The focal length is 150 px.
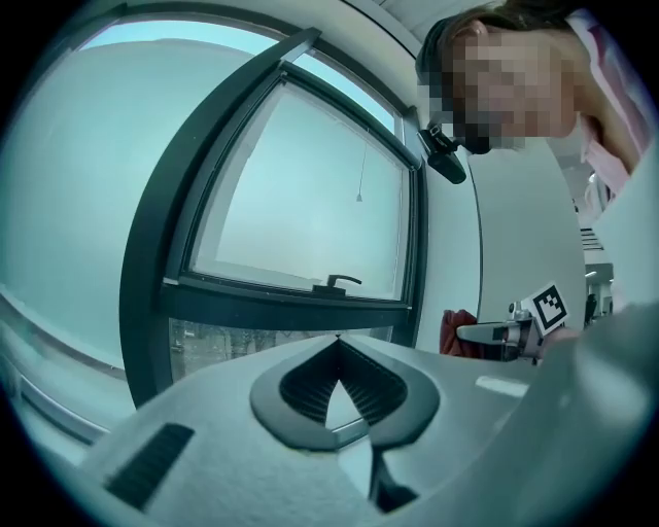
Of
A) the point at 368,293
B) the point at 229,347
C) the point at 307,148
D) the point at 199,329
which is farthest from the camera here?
the point at 368,293

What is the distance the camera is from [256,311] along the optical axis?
0.342 meters

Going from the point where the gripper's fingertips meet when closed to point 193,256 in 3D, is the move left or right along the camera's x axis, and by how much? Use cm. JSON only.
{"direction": "left", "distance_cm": 33.5}

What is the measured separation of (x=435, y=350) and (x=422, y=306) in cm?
21.1

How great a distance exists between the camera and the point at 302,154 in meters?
0.482

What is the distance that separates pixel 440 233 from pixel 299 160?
2.290ft

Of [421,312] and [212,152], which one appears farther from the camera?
[421,312]

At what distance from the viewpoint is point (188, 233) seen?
0.264 meters

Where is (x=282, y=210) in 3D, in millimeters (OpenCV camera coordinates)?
(-153, -152, 449)

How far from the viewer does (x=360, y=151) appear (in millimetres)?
632

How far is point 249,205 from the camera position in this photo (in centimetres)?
39.7

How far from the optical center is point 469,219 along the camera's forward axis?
559 millimetres

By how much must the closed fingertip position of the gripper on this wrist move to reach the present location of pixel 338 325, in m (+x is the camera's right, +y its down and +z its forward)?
(0.008, 0.155, 0.362)

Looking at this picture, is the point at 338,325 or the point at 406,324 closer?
the point at 338,325

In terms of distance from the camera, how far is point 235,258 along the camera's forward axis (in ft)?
1.240

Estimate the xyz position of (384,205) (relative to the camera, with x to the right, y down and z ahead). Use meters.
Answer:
(0.247, -0.265, 0.706)

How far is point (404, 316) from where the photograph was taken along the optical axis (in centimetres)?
67.0

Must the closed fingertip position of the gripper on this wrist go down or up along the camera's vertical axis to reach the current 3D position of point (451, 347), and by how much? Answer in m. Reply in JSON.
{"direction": "down", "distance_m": 0.091}

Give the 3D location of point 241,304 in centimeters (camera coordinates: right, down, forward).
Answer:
(-21.1, 10.1, 32.2)

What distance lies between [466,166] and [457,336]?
0.855 meters

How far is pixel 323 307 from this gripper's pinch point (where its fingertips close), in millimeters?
340

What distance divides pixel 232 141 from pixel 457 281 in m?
0.932

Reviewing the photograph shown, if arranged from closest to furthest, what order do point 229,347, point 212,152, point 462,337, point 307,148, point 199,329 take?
point 462,337, point 212,152, point 199,329, point 229,347, point 307,148

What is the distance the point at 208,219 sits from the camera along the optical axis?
0.338 m

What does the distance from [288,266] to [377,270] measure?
0.390 metres

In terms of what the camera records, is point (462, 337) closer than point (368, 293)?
Yes

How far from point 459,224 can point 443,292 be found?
323mm
